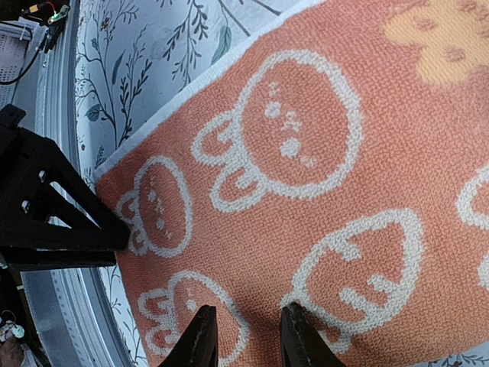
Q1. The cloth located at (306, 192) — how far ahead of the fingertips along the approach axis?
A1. Approximately 0.4 in.

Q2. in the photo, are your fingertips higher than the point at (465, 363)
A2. Yes.

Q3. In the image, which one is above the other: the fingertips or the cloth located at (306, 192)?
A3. The cloth located at (306, 192).

